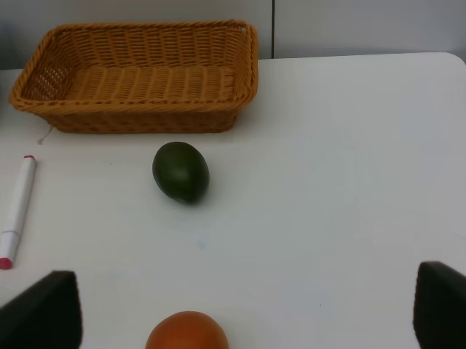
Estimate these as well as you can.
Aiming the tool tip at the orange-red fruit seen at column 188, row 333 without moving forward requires one inch left and six inches down.
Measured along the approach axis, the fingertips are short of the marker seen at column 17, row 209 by thirteen inches.
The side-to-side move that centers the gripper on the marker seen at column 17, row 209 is nine inches left.
